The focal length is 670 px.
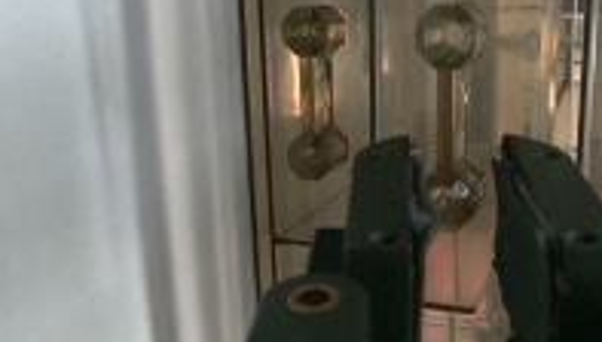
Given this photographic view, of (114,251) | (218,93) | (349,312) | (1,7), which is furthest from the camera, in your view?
(218,93)

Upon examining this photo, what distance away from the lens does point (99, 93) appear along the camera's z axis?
0.111 meters

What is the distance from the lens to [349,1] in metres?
0.116

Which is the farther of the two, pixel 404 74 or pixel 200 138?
pixel 200 138

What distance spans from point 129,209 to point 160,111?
0.018 metres

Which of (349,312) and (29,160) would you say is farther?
(29,160)

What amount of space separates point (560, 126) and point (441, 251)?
32 millimetres

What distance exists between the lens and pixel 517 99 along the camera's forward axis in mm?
104

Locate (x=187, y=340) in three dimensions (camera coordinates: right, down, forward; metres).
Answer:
(-0.022, 0.034, 0.140)

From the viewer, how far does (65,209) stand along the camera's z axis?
108mm

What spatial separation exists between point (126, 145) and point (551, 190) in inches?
2.80

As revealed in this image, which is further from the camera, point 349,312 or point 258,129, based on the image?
point 258,129

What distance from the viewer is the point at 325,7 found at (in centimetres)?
11.7

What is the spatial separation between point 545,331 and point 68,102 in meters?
0.076

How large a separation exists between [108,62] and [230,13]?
0.037 metres

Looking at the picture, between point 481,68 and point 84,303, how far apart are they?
7.4cm

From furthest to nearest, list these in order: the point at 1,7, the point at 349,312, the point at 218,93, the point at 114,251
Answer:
1. the point at 218,93
2. the point at 114,251
3. the point at 1,7
4. the point at 349,312

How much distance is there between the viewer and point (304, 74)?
0.447ft

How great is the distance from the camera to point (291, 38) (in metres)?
0.133

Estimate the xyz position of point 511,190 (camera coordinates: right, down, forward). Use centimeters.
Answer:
(2.9, 0.3, 8.9)

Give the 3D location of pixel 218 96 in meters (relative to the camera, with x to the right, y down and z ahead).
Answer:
(-0.016, -0.016, 0.141)

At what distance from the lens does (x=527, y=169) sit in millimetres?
89

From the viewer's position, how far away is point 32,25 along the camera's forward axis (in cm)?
9.9
